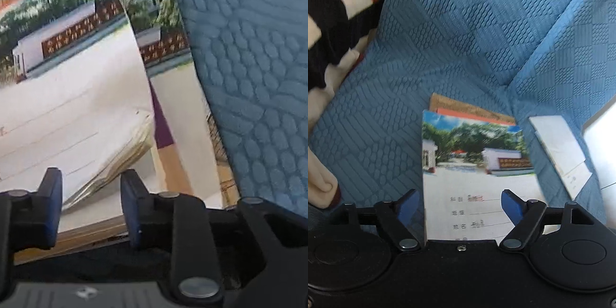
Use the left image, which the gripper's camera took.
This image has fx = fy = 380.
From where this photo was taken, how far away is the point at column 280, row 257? Approximately 2.8 in
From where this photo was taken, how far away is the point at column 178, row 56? Approximately 10.9 in
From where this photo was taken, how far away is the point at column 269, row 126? Approximately 9.9 in
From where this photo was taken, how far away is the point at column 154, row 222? Approximately 3.7 in
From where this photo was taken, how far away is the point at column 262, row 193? Approximately 9.3 in
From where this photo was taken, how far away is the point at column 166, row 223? Approximately 3.7 in
